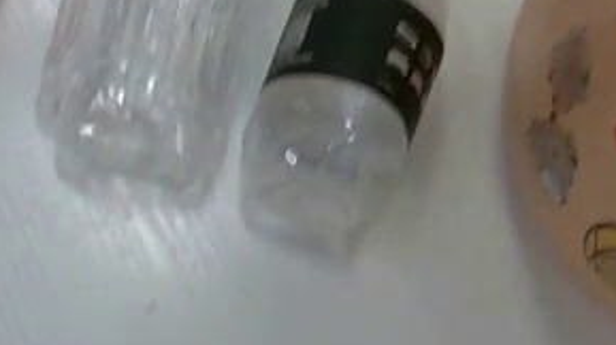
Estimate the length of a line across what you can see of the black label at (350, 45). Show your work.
Physical size ≈ 5.6 cm
Edge pixels: (288, 23), (434, 76)
Size in the image = sqrt((434 - 288)^2 + (76 - 23)^2) = 155 px
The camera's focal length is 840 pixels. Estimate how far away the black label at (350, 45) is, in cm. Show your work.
Distance from the camera = focal length * physical size / size in the image = 840 * 5.6 / 155 = 30.3 cm
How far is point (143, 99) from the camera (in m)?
0.332
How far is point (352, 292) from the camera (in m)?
0.338
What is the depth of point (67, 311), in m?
0.317
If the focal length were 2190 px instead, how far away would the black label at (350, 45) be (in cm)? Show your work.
Distance from the camera = focal length * physical size / size in the image = 2190 * 5.6 / 155 = 79.1 cm
